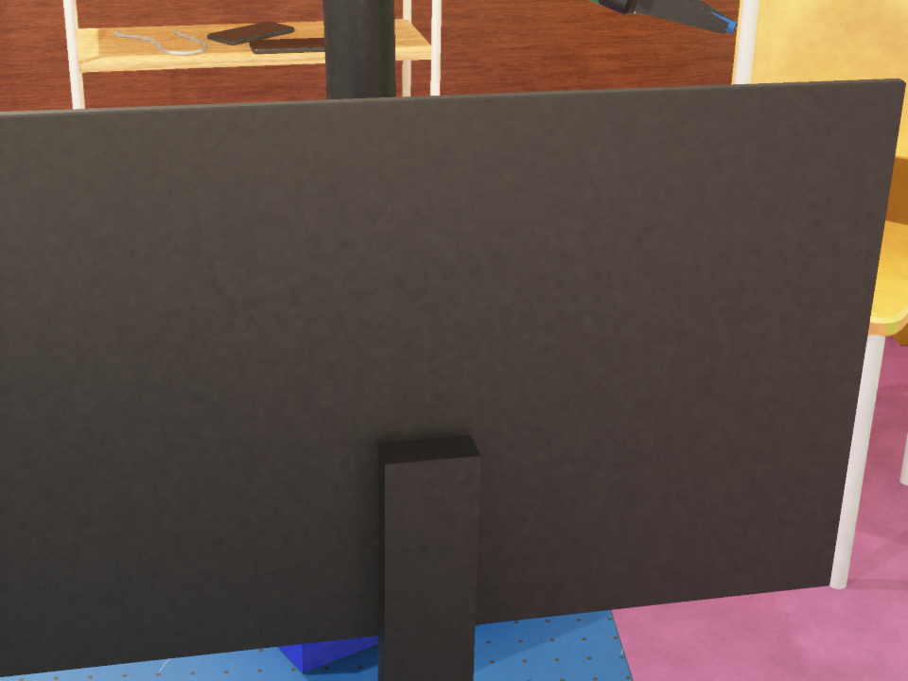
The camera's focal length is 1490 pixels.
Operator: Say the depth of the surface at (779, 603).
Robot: Approx. 226.7cm
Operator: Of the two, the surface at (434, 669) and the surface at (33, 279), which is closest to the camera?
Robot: The surface at (33, 279)
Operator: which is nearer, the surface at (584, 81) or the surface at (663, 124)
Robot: The surface at (663, 124)
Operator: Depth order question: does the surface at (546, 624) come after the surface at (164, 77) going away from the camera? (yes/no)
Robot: No
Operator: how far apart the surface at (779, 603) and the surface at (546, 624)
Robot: Approx. 119.0cm
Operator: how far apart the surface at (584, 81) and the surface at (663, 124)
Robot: Approx. 325.4cm
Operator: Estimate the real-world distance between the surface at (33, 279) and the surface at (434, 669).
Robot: Approx. 33.5cm
